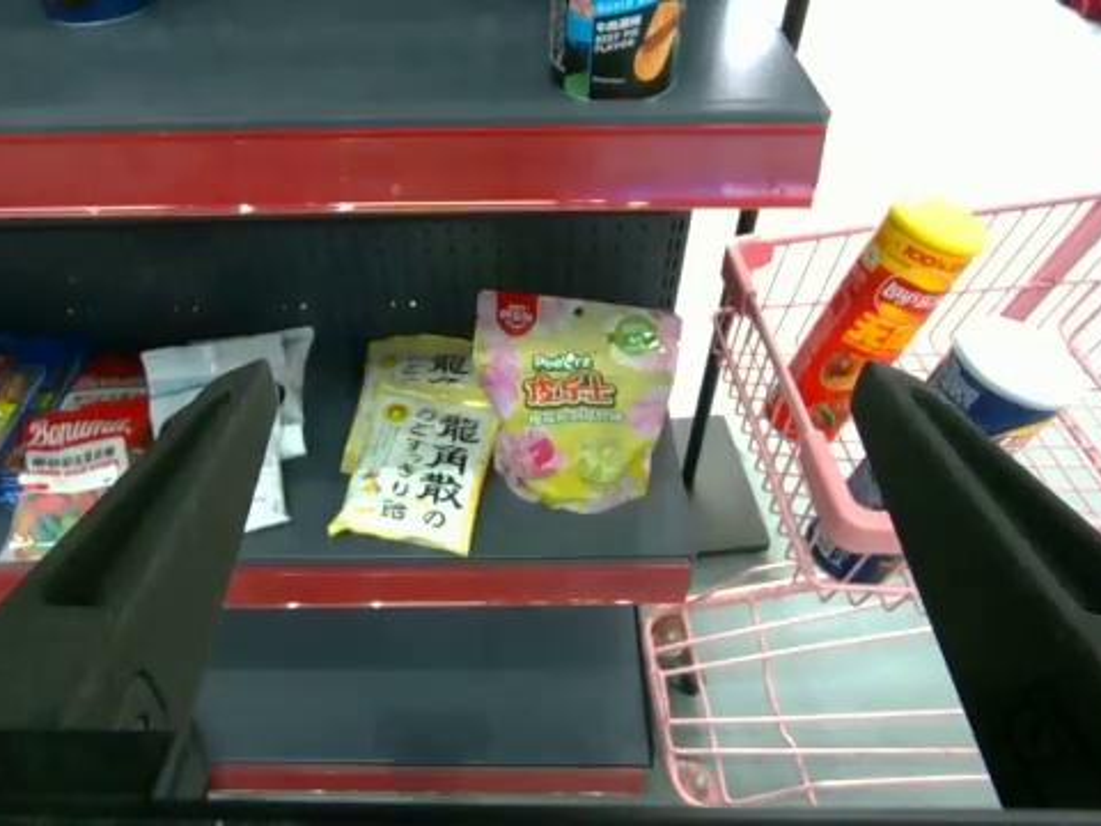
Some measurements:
**If one sentence says the yellow lid located at (939, 228) is not left of centre and another says the yellow lid located at (939, 228) is not right of centre, which sentence is correct, the second or the first?**
the first

**Suppose the yellow lid located at (939, 228) and the green pouch switched positions. On which side of the yellow lid located at (939, 228) would the green pouch then be, right or left?**
right

**Suppose the green pouch stays put and the white lid located at (1019, 361) is blown toward it. Would the white lid located at (1019, 361) drift to the right in the photo?**
no

**At a constant speed, which of the green pouch or the white lid located at (1019, 361) would the camera reach sooner if heading straight for it?**
the white lid

**Which has less clearance from the photo's bottom edge, the green pouch or the yellow lid located at (939, 228)?**
the green pouch

